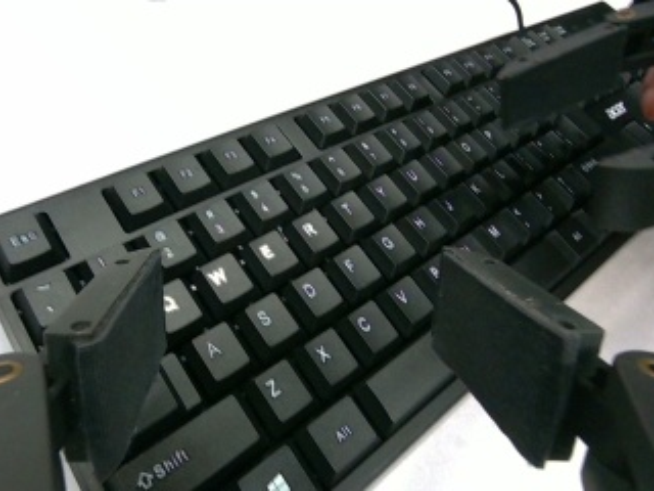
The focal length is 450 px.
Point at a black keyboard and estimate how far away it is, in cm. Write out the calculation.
Position in the image: (303, 211)
Edges: (287, 112), (403, 449)
Size in the image = sqrt((403 - 287)^2 + (449 - 112)^2) = 356 px
Real size: about 13.4 cm
Depth = focal length * real size / size in the image = 450 * 13.4 / 356 = 16.9 cm
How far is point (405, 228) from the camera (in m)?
0.172
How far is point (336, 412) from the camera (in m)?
0.130
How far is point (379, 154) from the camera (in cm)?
18.4
